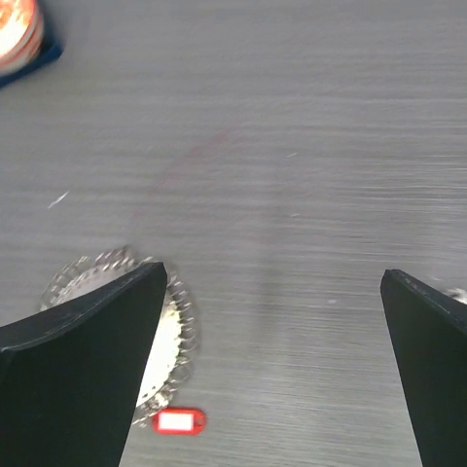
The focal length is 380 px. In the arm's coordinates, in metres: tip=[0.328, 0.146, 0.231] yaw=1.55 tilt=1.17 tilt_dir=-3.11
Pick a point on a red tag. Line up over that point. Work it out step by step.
Red tag: pixel (175, 420)
Where the gripper would land: (304, 318)
Error right in the picture ≈ -0.117 m
Error up in the picture ≈ -0.089 m
Picture right, in the arm's axes = (cos(yaw), sin(yaw)) = (cos(1.55), sin(1.55)) = (0.021, 1.000)
Picture up, in the arm's axes = (-sin(yaw), cos(yaw)) = (-1.000, 0.021)
Move = error right · picture right + error up · picture up = -0.117 · (0.021, 1.000) + (-0.089) · (-1.000, 0.021) = (0.087, -0.119) m
New position = tip + move = (0.328, 0.146) + (0.087, -0.119) = (0.415, 0.027) m
Distance to move = √(0.087² + (-0.119)²) = 0.147 m
Lined up before moving (within 0.02 m)? 0.147 ≥ 0.02, so no
